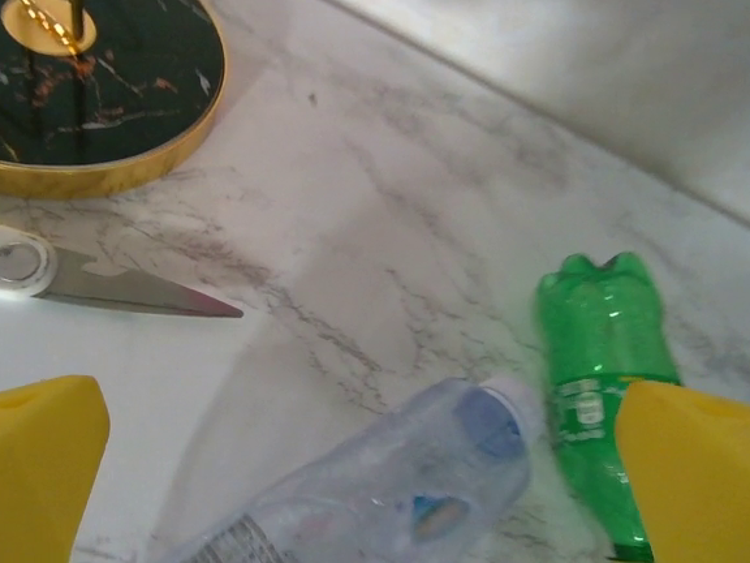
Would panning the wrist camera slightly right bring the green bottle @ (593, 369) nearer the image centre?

Yes

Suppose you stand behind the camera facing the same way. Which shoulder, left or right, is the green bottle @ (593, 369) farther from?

Left

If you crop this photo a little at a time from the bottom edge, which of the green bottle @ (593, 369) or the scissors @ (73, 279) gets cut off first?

The green bottle

